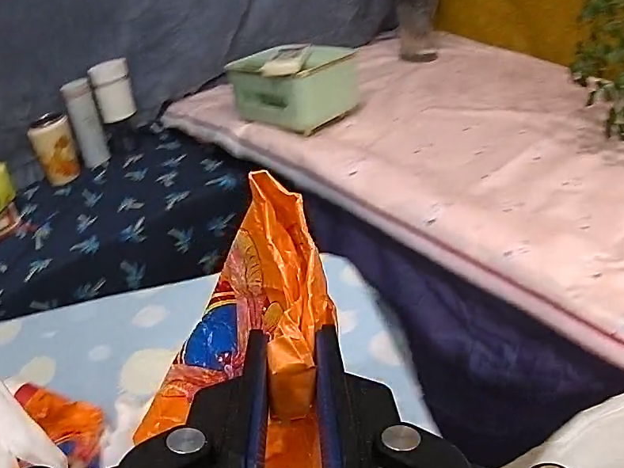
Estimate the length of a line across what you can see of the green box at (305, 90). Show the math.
Real size ≈ 21.3 cm
Edge pixels: (234, 93), (358, 88)
Apparent size = sqrt((358 - 234)^2 + (93 - 88)^2) = 124 px
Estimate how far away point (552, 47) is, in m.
0.968
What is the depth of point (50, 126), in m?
0.897
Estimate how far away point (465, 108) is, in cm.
81.7
